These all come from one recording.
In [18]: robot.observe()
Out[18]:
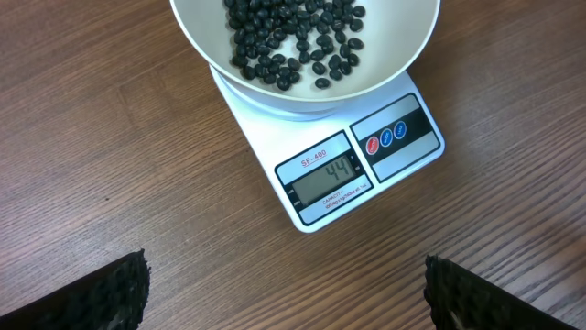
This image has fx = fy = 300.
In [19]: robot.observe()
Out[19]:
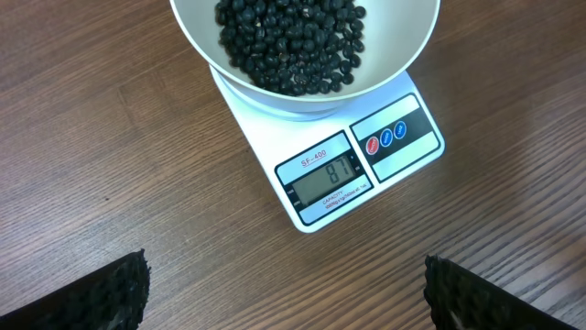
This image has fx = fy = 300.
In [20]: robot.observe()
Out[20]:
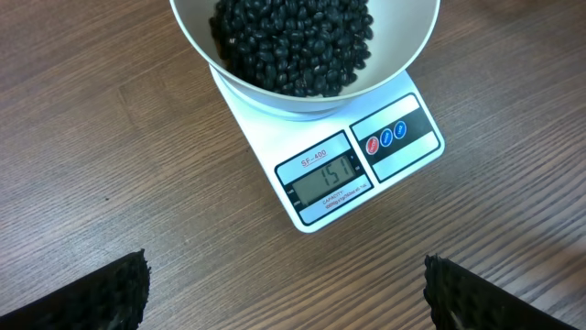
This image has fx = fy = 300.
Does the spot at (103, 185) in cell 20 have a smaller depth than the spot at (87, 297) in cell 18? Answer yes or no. No
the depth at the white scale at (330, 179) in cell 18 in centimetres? Approximately 24.7 centimetres
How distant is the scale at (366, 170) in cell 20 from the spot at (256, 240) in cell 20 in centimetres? Approximately 11.1 centimetres
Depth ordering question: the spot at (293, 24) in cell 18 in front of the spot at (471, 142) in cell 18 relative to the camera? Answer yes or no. Yes
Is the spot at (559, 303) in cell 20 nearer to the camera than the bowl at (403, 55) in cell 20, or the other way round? The bowl at (403, 55) in cell 20
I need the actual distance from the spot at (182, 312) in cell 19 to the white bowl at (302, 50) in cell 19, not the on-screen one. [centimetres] Approximately 22.8 centimetres
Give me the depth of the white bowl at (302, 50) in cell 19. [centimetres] Approximately 22.4 centimetres
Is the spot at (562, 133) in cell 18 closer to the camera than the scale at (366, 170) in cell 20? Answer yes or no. No
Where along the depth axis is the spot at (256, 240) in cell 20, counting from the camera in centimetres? Approximately 25.3 centimetres
